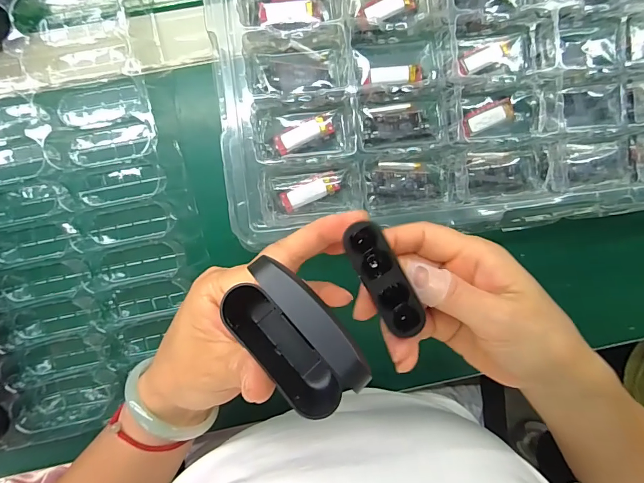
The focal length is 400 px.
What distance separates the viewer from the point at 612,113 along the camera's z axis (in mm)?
293

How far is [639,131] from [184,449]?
1.306ft

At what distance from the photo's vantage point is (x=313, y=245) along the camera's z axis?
0.691ft

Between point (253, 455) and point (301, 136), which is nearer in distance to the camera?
point (253, 455)

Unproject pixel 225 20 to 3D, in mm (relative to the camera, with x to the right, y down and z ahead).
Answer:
(-61, -140, 243)

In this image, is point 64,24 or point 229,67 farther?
point 64,24

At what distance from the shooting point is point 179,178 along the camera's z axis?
309 mm

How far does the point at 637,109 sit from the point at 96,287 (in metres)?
0.44

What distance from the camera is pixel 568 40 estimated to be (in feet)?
0.94

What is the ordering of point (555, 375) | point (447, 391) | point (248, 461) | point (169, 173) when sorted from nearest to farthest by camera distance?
point (555, 375) → point (248, 461) → point (169, 173) → point (447, 391)

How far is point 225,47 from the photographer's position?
9.58 inches

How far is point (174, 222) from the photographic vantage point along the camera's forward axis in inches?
12.48

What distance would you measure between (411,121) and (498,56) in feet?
0.26

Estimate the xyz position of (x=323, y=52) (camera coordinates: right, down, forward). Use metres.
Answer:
(0.001, -0.140, 0.284)

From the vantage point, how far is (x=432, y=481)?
9.06 inches

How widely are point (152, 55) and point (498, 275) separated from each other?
28.6 cm

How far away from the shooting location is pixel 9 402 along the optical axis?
319 mm

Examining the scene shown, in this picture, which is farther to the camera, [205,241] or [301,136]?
[205,241]

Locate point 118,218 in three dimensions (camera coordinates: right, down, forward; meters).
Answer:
(-0.162, -0.019, 0.318)

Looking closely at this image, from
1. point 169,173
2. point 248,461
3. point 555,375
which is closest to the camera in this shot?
point 555,375

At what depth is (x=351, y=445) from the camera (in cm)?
25.2

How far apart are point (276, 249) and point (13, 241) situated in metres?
0.24

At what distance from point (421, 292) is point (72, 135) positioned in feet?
0.93
